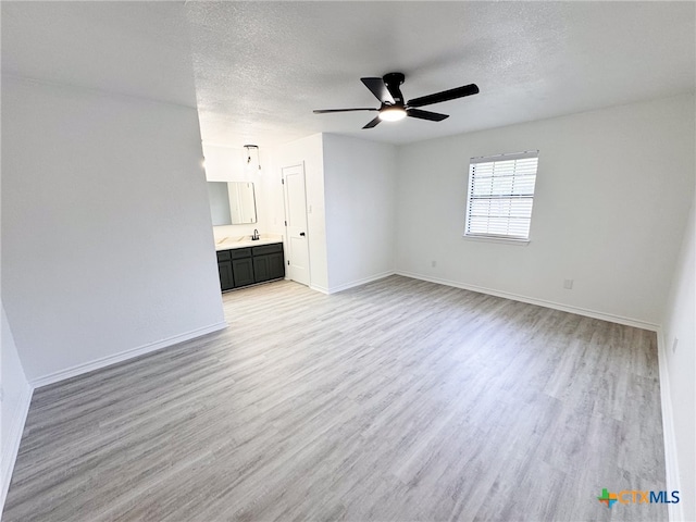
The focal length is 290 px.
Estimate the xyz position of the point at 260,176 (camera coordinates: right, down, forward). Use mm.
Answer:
(-1689, -1626, 5547)

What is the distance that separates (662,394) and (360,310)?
2.86 m

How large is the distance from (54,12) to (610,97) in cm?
434

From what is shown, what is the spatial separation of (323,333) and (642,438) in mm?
2625

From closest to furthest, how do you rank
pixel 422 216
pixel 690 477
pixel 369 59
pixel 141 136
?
pixel 690 477
pixel 369 59
pixel 141 136
pixel 422 216

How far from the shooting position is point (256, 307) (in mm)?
4172

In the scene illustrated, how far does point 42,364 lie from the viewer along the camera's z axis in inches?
96.7

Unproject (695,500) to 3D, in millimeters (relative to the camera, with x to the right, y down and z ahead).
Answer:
(1428, 985, 1182)

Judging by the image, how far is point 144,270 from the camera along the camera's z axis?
2852 mm

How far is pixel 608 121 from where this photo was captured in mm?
3211

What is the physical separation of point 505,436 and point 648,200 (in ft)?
10.1

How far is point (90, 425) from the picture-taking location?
203 cm

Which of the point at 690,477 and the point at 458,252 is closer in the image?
the point at 690,477

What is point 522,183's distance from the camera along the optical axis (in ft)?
13.1

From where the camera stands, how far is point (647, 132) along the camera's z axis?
300cm

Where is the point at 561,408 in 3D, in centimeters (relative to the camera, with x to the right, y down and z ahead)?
(155, 107, 209)

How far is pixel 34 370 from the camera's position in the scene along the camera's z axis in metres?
2.42

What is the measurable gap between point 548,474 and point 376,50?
2.77 metres

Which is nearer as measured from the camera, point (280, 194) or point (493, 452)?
point (493, 452)

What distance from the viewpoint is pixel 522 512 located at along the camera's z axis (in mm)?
1414

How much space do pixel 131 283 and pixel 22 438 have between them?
1.31 meters

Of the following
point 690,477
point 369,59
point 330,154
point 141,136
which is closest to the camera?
point 690,477

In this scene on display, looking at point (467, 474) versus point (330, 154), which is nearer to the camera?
point (467, 474)
